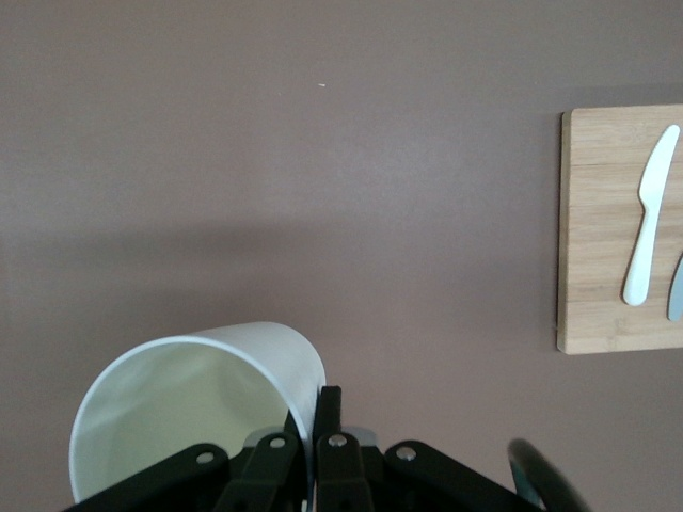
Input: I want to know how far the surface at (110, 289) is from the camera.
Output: It's about 38.7 centimeters away.
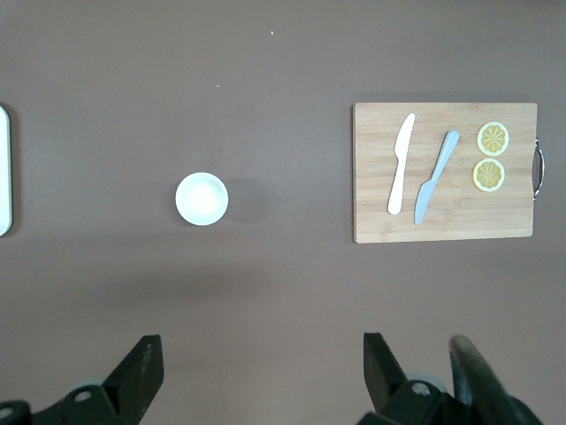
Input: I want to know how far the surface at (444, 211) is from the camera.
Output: It's about 59.3 centimeters away.
